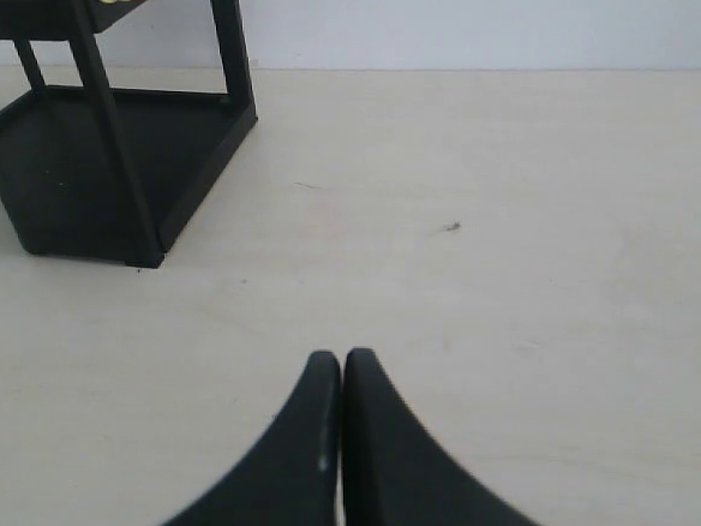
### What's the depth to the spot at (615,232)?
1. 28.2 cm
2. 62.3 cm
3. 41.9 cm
3

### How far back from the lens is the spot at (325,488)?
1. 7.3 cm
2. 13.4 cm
1

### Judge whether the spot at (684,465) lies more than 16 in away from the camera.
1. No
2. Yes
1

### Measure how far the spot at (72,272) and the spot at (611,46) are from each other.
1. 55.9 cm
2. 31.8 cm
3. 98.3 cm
1

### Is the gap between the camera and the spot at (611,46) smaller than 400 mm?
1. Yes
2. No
2

